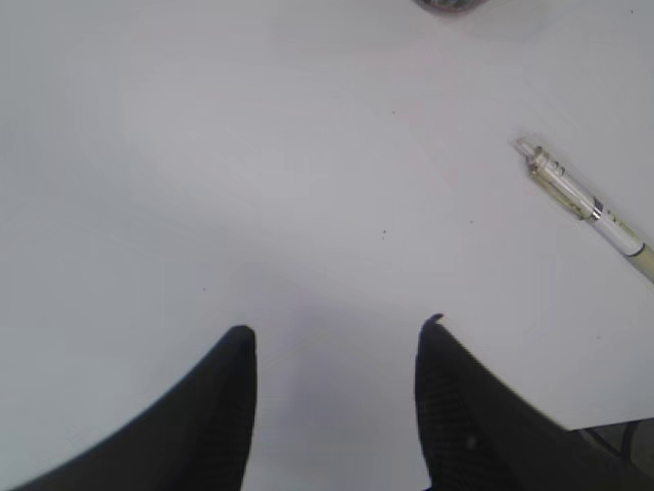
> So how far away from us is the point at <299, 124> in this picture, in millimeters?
Depth: 272 mm.
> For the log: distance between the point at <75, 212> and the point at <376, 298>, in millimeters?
Looks like 165 mm.
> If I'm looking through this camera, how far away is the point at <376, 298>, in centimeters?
It's about 27.9 cm away.
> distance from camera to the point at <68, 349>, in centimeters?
It's about 26.1 cm away.
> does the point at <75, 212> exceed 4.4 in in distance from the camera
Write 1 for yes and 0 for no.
1
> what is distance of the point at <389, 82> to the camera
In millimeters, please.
It's roughly 277 mm from the lens.
